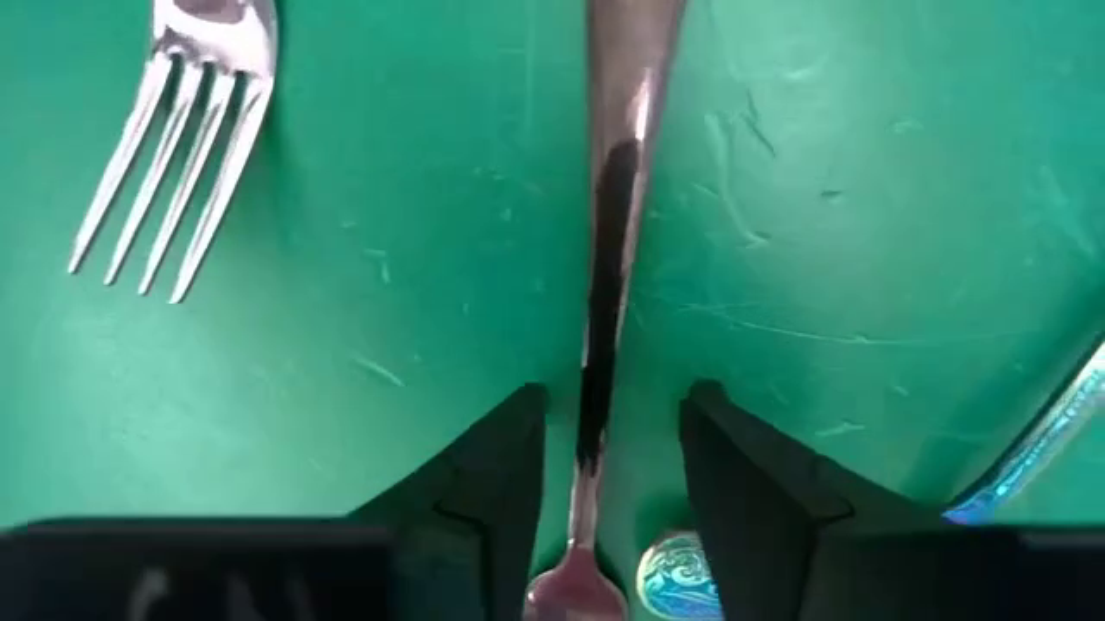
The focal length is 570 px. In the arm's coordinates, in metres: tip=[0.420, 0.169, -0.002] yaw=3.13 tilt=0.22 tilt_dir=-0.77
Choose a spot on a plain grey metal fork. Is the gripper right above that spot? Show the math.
Plain grey metal fork: at (608, 259)
Where the gripper would land: (611, 408)
Gap right in the picture ≈ 0.000 m
Gap up in the picture ≈ 0.030 m
Picture right, in the arm's axes = (cos(yaw), sin(yaw)) = (cos(3.13), sin(3.13)) = (-1.000, 0.012)
Picture up, in the arm's axes = (-sin(yaw), cos(yaw)) = (-0.012, -1.000)
Move = gap right · picture right + gap up · picture up = 0.000 · (-1.000, 0.012) + 0.030 · (-0.012, -1.000) = (0.000, -0.030) m
Target = tip + move = (0.420, 0.169) + (0.000, -0.030) = (0.420, 0.139) m
Length of the move = √(0.000² + (-0.030)²) = 0.030 m
Lined up (within 0.02 m)? 0.030 ≥ 0.02, so no
